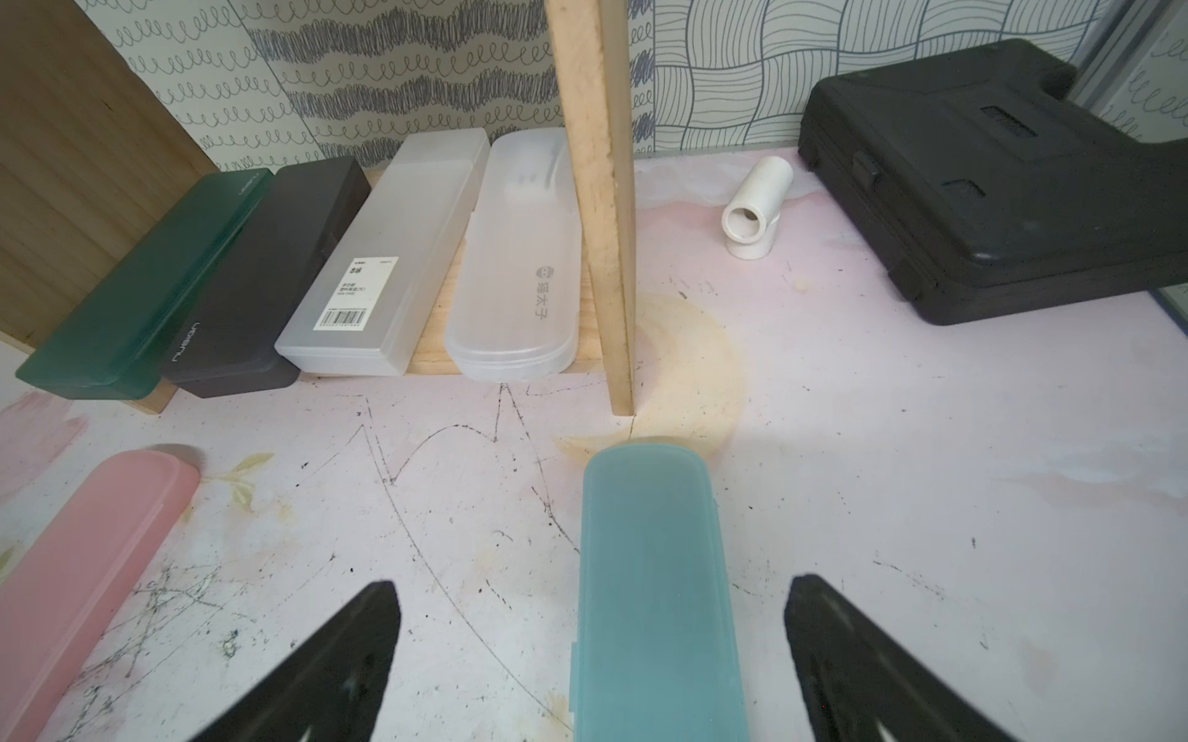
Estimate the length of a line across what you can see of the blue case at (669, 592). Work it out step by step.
Physical size ≈ 7.4 cm
Edges: (580, 592), (728, 592)
Apparent size = 728 - 580 = 148 px
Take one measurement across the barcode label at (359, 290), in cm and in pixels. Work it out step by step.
Physical size ≈ 5.2 cm
Edges: (337, 330), (378, 258)
Apparent size = √((378 - 337)² + (330 - 258)²) = 83 px
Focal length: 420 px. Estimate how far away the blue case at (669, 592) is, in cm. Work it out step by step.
Depth = focal length · physical size / apparent size = 420 · 7.4 / 148 = 21.0 cm
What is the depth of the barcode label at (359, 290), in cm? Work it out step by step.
Depth = focal length · physical size / apparent size = 420 · 5.2 / 83 = 26.3 cm
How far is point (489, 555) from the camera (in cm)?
24.6
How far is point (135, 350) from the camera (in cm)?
25.3
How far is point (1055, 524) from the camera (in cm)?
21.7
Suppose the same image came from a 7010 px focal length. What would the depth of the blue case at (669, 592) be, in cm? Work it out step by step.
Depth = focal length · physical size / apparent size = 7010 · 7.4 / 148 = 350.5 cm
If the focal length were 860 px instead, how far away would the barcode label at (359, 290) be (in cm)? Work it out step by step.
Depth = focal length · physical size / apparent size = 860 · 5.2 / 83 = 53.9 cm
